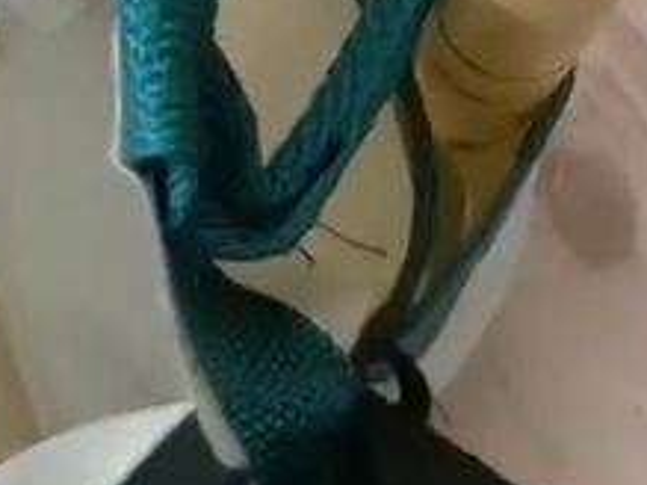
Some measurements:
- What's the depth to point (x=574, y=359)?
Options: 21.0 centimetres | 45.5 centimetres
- 21.0 centimetres
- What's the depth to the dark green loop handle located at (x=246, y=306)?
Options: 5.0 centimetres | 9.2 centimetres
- 9.2 centimetres
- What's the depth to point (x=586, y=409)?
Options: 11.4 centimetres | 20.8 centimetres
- 20.8 centimetres
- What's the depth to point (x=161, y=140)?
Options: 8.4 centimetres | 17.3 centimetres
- 8.4 centimetres
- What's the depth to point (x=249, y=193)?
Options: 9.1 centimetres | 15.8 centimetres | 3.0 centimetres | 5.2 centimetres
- 9.1 centimetres
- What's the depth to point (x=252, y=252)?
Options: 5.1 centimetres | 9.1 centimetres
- 9.1 centimetres
